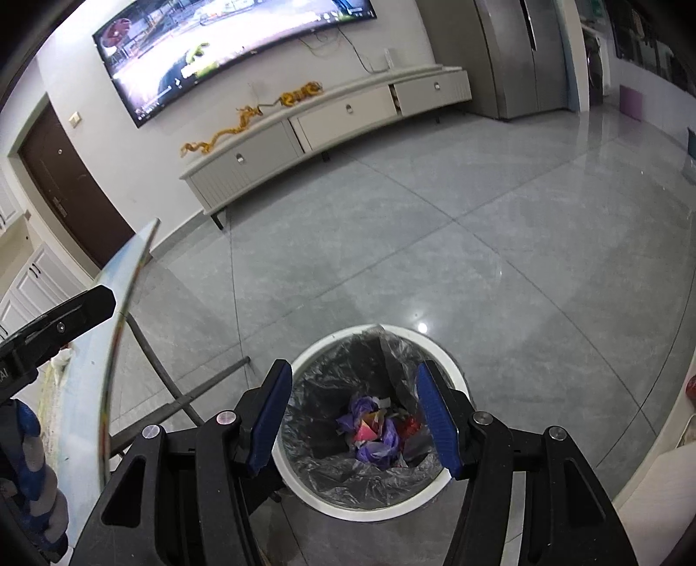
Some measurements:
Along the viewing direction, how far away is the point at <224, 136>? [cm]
Approximately 117.8 centimeters.
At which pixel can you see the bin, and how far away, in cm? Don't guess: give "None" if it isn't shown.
<448, 363>, 28.2 centimeters
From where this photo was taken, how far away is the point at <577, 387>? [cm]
Roughly 39.6 centimeters from the viewpoint.
